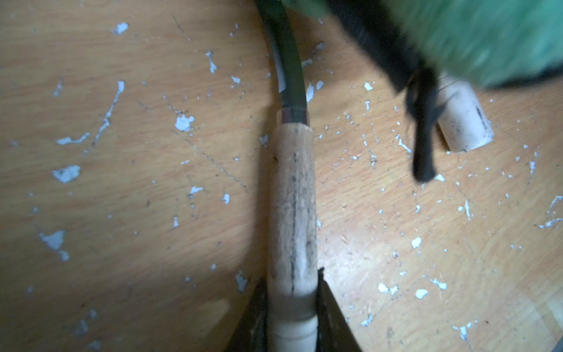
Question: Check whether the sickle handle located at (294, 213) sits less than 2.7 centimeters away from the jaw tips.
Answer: No

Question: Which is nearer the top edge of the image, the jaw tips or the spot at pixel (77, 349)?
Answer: The jaw tips

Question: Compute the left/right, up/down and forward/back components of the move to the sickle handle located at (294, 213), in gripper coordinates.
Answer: Right: 0.3 centimeters, up: 3.7 centimeters, forward: 0.7 centimeters

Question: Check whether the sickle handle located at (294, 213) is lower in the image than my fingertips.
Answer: No

